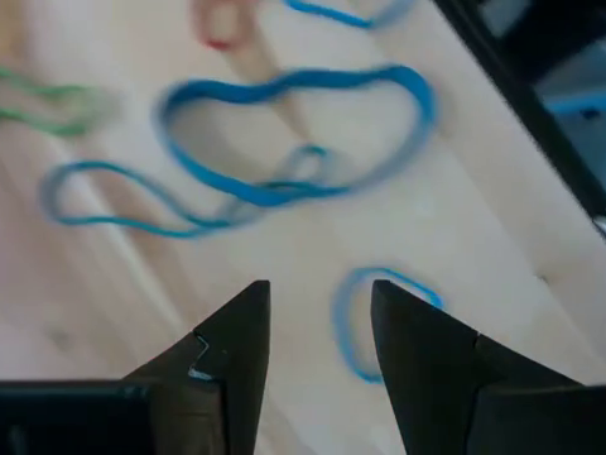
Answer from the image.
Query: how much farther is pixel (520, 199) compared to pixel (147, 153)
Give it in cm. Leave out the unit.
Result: 4
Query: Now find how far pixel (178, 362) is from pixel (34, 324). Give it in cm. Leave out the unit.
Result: 16
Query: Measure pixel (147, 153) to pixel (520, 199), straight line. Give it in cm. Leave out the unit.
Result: 22
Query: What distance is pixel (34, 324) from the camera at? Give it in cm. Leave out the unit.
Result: 19
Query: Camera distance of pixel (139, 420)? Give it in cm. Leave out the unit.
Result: 3
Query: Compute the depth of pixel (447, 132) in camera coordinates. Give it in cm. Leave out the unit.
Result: 25
